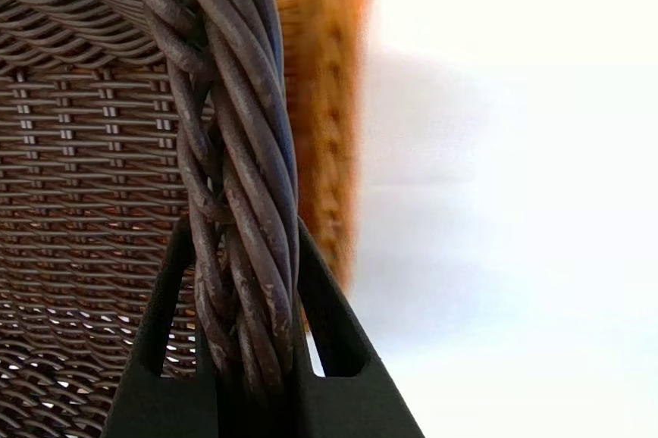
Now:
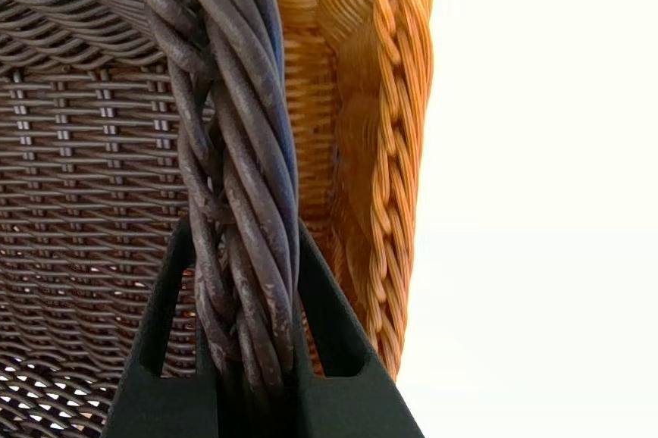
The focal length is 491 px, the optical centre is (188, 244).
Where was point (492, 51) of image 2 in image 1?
out of view
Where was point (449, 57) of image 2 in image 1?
[404, 0]
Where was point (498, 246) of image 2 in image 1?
[454, 185]
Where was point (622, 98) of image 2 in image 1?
[565, 35]
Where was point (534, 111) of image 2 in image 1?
[484, 50]
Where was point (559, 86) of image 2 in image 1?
[506, 24]
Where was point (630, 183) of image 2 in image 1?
[573, 118]
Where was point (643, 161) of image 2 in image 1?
[585, 95]
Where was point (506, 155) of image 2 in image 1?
[459, 95]
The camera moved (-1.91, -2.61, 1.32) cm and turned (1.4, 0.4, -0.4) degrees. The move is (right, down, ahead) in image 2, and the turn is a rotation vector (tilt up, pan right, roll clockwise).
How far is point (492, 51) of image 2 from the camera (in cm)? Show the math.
Match in image 1: out of view, so can't triangulate
Depth by eye ≈ 23.4 cm
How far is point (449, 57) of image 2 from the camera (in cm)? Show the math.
Match in image 1: (404, 0)
Lens distortion: small
Without the rotation = (404, 0) rotated by (-1.4, -0.4, 0.4) degrees = (399, 17)
Parallax in x = 399 - 449 = -50 px
Pixels from centre = 399 - 188 = 211 px
Depth = (focal length * move right - pixels from centre * move ahead) / parallax = (491 * (-1.91) - 211 * 1.32) / (-50) = (-937.81 - 278.52) / (-50) = -1216.33 / (-50) = 24.3 cm
